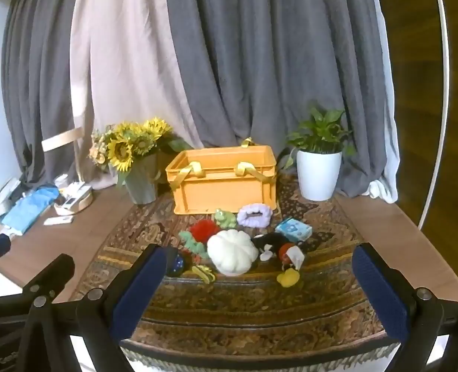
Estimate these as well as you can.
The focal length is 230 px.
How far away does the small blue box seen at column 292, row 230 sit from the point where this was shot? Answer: 49.9 centimetres
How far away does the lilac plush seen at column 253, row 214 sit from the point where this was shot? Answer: 56.8 centimetres
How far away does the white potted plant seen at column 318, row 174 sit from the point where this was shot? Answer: 61.5 centimetres
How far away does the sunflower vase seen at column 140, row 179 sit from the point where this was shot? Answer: 69.0 centimetres
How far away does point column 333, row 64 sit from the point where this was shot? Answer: 55.4 centimetres
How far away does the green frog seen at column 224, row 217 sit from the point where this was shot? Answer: 56.7 centimetres
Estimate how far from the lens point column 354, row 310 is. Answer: 30.2 centimetres
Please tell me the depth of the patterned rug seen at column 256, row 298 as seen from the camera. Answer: 36.9 centimetres
